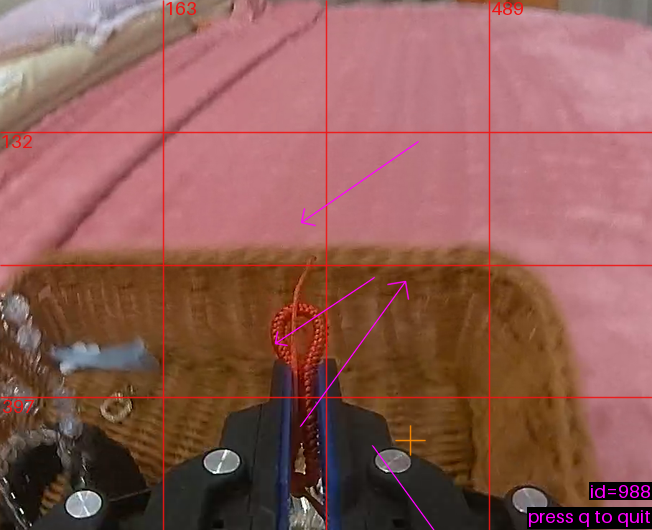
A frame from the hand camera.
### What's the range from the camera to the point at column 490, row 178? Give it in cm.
Close to 33.3 cm.

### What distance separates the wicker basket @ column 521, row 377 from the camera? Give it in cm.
Roughly 15.6 cm from the viewpoint.

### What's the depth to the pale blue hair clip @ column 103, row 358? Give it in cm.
Somewhere near 22.4 cm.

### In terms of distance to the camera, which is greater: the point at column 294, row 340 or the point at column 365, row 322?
I'd go with the point at column 365, row 322.

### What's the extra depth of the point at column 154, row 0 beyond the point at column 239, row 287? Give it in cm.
The gap is 54.2 cm.

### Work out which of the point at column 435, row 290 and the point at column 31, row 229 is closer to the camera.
The nearer one is the point at column 435, row 290.

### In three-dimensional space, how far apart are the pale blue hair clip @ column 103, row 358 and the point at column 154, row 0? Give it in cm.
82.8 cm

